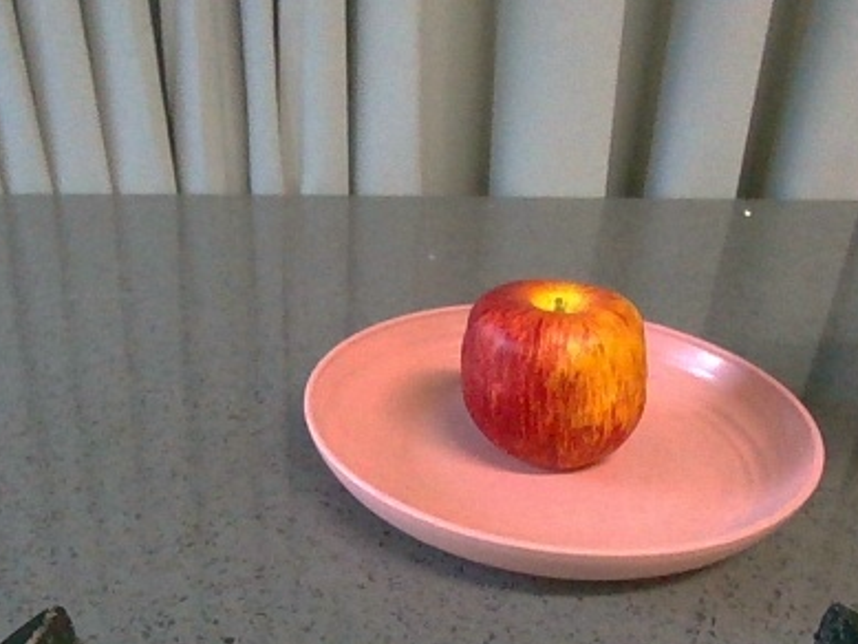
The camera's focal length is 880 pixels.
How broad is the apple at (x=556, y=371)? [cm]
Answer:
6.7 cm.
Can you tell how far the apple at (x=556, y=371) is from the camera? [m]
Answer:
0.304 m.
